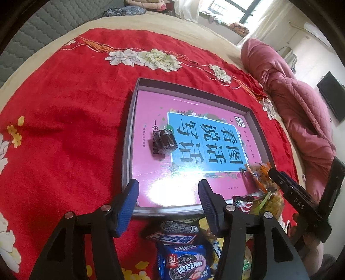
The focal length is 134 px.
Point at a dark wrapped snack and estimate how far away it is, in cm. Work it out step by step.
Pixel: (164, 141)
Opposite edges: (159, 130), (170, 153)
Apparent size = sqrt((170 - 159)^2 + (153 - 130)^2) = 25 px
Physical size: about 3.5 cm
Distance from the camera = focal length * physical size / apparent size = 134 * 3.5 / 25 = 18.8 cm
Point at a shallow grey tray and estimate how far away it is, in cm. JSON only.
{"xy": [129, 129], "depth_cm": 16.5}
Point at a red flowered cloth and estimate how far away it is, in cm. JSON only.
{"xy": [64, 129], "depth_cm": 15.3}
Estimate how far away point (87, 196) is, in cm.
12.9
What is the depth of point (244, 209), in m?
0.130
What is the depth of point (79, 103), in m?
0.165
